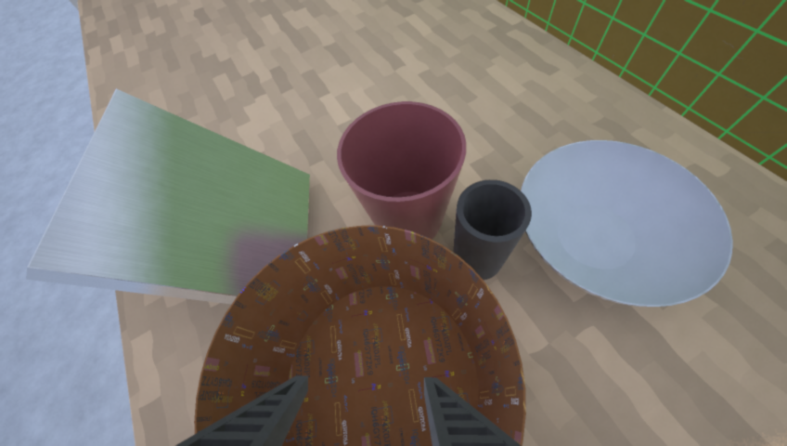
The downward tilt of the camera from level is 61°.
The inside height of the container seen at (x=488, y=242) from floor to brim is 7.9 cm.
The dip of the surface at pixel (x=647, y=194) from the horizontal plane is 39°.
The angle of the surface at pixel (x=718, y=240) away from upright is 26°.
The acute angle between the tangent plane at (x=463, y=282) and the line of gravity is 3°.
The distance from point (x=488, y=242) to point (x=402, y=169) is 12.5 cm.
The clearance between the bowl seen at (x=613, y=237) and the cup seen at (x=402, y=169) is 5.6 cm.
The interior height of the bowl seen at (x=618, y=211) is 4.1 cm.
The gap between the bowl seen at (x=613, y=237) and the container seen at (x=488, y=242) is 0.9 cm.
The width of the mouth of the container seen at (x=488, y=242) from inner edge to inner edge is 4.1 cm.
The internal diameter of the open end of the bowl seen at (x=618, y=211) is 14.5 cm.
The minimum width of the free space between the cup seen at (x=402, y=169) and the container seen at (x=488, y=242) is 0.7 cm.
